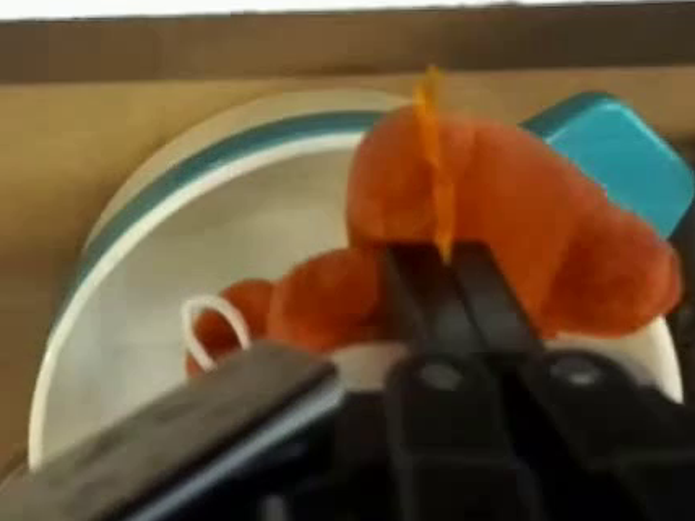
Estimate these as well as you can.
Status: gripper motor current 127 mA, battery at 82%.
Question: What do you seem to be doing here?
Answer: Moving a soft toy over a round container

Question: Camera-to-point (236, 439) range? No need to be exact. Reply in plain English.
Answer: The depth is 0.11 metres.

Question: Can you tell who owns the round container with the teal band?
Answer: No, I can't tell who owns it from the photo.

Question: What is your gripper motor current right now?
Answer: My gripper motor current is 127 mA.

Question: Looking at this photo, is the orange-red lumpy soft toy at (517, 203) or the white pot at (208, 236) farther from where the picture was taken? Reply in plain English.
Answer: The white pot, it's more distant.

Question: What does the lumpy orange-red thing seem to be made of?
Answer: Soft plush fabric

